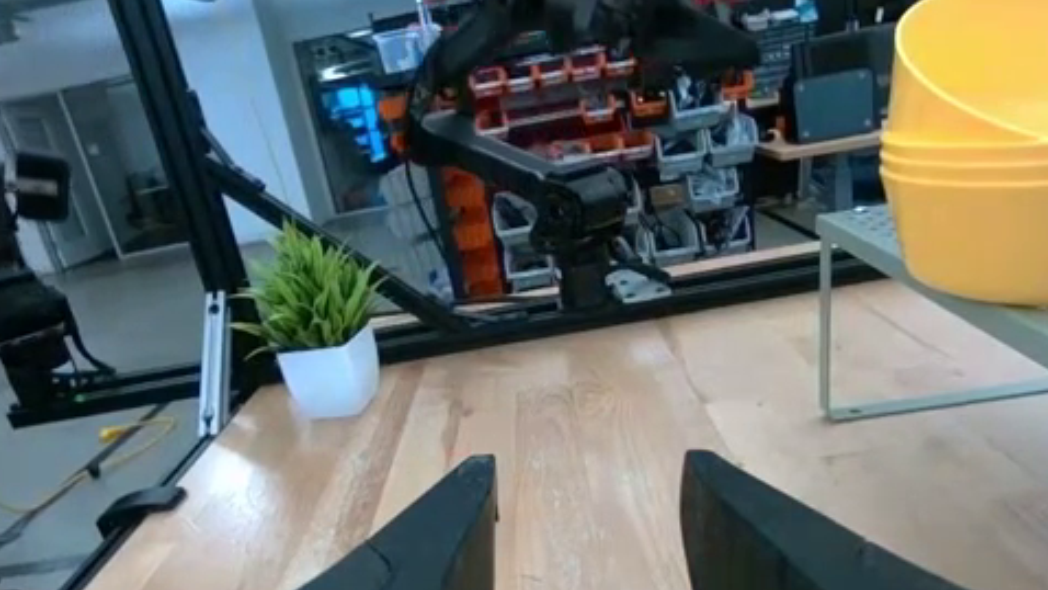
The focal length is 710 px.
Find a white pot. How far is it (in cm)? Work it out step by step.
Position in the image: (327, 376)
Edges: (291, 391), (379, 364)
Size in pixels = sqrt((379 - 291)^2 + (391 - 364)^2) = 92 px
Actual size: about 8.0 cm
Depth = focal length * actual size / size in pixels = 710 * 8.0 / 92 = 61.7 cm
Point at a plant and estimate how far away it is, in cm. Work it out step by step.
Position in the image: (314, 290)
Edges: (253, 280), (361, 328)
Size in pixels = sqrt((361 - 253)^2 + (328 - 280)^2) = 118 px
Actual size: about 10.1 cm
Depth = focal length * actual size / size in pixels = 710 * 10.1 / 118 = 60.8 cm
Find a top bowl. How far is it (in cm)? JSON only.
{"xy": [1040, 60], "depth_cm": 27.7}
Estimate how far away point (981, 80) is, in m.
0.286
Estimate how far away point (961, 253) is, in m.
0.262
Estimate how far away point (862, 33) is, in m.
2.153
